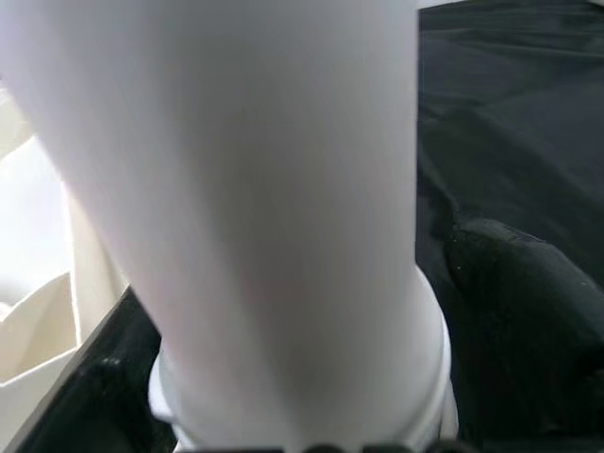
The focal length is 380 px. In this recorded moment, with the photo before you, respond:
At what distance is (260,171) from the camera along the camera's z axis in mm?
49

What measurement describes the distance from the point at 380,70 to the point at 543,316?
4.9 centimetres

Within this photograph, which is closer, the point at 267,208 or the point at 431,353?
the point at 267,208

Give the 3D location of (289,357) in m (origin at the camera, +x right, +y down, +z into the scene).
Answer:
(-0.002, 0.023, 0.063)

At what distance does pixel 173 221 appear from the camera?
0.177ft

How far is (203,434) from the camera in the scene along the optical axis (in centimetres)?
6.3

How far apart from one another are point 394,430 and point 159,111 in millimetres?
61

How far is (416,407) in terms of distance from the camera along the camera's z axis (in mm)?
67

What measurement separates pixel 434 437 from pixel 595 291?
37mm

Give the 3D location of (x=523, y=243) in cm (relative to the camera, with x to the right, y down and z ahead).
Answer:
(4.2, 0.4, 7.2)

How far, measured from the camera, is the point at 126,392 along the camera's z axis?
62 millimetres

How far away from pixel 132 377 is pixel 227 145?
1.68 inches

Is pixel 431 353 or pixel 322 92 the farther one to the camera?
pixel 431 353

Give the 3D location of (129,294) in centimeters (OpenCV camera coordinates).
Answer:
(-3.4, 1.5, 7.5)

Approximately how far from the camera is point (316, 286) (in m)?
0.059

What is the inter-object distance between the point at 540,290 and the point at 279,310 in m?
0.045

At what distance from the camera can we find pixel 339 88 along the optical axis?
0.161 ft

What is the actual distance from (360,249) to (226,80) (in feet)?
0.106

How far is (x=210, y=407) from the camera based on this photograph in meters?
0.063

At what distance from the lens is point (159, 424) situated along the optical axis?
6.7 cm
